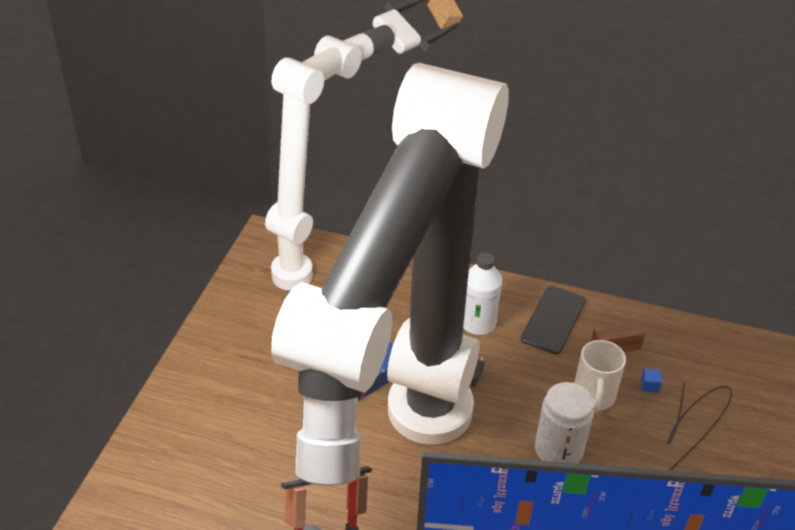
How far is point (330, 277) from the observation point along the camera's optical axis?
126.5 centimetres

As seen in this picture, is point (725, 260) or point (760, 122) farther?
point (760, 122)

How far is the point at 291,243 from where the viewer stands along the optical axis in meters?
1.853

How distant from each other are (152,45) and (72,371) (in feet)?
3.119

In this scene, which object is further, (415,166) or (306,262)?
(306,262)

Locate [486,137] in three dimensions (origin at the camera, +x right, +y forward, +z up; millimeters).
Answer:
(109, 1252, 155)

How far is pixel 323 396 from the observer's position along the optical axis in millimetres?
1248

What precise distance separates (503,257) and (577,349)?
1.256 meters

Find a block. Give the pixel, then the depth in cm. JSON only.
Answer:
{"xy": [622, 335], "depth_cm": 179.8}

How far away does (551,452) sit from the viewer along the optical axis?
161.5 cm

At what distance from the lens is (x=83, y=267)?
2.987 metres

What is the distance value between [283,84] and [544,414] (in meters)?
0.673

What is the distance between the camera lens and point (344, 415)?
1265mm

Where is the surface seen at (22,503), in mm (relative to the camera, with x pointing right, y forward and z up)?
(-879, 2403, -558)

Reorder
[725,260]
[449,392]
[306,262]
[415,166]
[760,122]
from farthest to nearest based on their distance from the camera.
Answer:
[760,122] → [725,260] → [306,262] → [449,392] → [415,166]

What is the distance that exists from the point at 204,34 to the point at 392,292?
1798 mm

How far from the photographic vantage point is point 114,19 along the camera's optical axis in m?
2.909

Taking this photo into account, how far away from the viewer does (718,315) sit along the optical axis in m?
2.919
